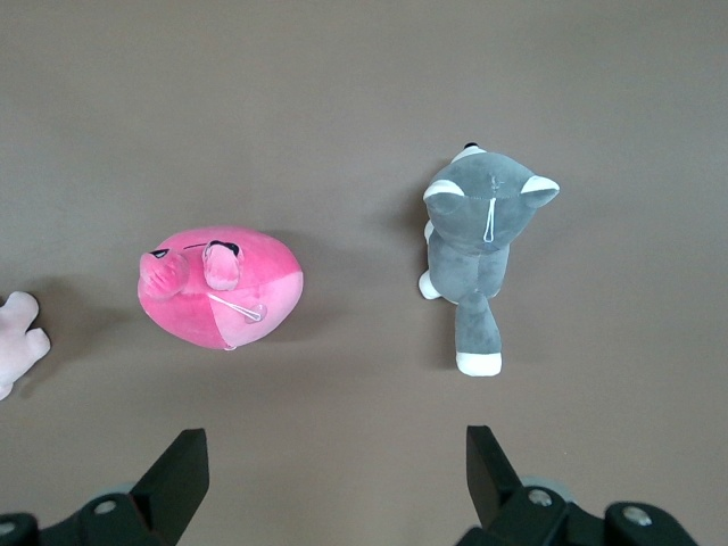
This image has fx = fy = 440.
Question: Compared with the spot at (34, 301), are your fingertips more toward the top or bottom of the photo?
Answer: bottom

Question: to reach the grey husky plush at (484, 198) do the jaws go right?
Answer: yes

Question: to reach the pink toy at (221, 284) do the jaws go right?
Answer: no

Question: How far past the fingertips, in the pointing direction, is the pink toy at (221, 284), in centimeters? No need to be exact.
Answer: approximately 26 centimeters

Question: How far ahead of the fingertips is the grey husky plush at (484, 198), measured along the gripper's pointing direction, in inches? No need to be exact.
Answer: approximately 12 inches

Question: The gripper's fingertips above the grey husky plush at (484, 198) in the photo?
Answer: no

